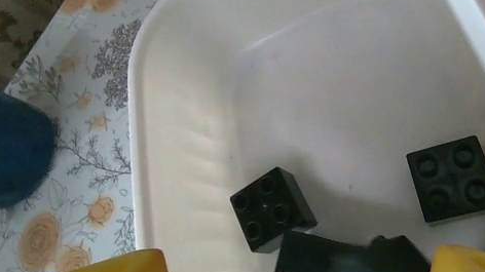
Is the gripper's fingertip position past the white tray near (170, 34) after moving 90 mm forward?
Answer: no
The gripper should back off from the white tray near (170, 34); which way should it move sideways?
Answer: right
